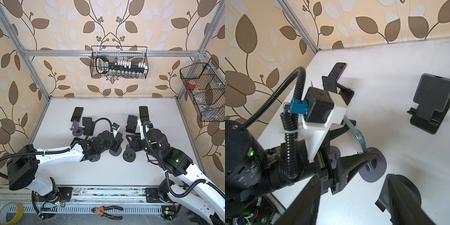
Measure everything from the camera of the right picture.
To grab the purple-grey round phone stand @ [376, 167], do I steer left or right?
Right, no doubt.

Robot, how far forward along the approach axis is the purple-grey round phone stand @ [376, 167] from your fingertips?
Roughly 183 millimetres ahead of the tips.

